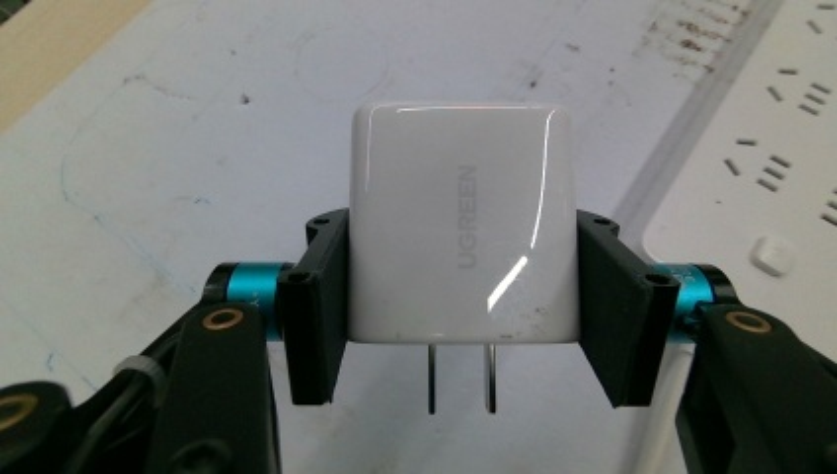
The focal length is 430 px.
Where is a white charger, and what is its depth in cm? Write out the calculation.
Pixel: (462, 269)
Opposite edges: (350, 256), (575, 256)
Apparent size = 575 − 350 = 225 px
Physical size ≈ 5.0 cm
Distance = focal length × physical size ÷ apparent size = 430 × 5.0 ÷ 225 = 9.6 cm
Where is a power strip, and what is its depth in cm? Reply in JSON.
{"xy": [745, 214], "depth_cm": 16.4}
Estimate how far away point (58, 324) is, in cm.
19.3
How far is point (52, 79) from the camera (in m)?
0.235
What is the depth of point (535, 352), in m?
0.180
